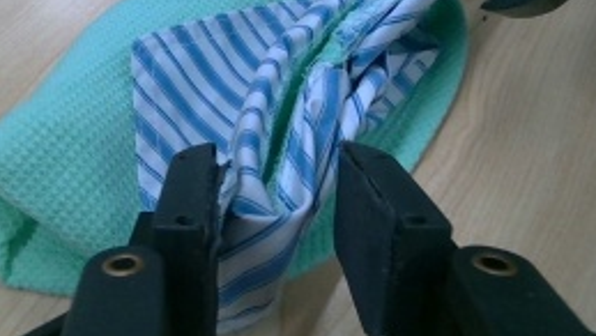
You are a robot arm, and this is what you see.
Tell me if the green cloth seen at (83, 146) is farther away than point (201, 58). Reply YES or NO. NO
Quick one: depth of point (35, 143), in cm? Approximately 12.4 centimeters.
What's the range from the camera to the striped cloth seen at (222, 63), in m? 0.158 meters, roughly.
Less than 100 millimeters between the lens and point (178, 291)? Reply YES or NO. YES
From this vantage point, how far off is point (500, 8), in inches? Depth: 5.7 inches.
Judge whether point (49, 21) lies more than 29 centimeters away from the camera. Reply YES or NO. NO
